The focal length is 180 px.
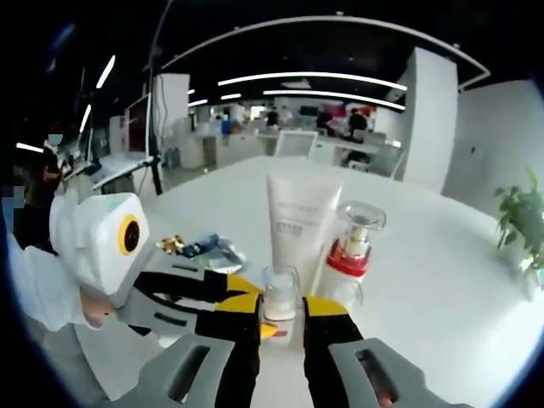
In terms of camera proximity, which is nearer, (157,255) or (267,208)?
(157,255)

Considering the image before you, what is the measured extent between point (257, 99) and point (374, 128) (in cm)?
279.3

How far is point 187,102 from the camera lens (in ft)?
10.392

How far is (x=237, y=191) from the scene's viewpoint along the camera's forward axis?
578mm

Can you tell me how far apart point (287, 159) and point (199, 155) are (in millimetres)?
2725

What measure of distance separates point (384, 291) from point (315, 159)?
2.112m

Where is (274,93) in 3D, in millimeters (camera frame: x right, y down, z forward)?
(-211, -2706, 3462)

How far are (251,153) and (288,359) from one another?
258.4 centimetres

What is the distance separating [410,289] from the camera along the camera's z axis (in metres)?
0.241

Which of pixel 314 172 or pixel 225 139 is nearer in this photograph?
pixel 314 172

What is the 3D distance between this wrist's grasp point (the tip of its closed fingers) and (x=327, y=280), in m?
0.034

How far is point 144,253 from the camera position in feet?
0.394

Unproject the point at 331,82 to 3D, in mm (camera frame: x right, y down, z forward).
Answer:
(1074, -2937, 3202)

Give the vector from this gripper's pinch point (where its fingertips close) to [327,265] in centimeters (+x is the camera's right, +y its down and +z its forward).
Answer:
(2.6, -1.1, 1.8)

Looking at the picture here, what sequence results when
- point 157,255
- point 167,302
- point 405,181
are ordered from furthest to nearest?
point 405,181 > point 157,255 > point 167,302

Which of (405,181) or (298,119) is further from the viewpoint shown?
(298,119)

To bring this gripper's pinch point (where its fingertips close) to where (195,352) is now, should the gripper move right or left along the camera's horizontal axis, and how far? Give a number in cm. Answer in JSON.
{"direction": "left", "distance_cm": 4.2}

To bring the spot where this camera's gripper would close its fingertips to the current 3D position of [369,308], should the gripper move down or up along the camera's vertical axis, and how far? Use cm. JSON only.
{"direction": "down", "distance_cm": 8.7}

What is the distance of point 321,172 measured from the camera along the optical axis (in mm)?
817

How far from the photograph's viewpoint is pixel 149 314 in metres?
0.090

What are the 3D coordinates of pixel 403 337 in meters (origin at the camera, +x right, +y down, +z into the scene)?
(0.168, 0.175, 0.164)

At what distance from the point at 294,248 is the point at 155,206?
20.60 inches

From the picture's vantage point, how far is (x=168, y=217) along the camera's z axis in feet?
1.368

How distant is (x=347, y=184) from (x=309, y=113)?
3.506 meters

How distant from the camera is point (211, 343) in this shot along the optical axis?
5.0cm

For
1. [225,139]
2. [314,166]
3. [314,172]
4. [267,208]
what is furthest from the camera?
[225,139]

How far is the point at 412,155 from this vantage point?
6.414 feet
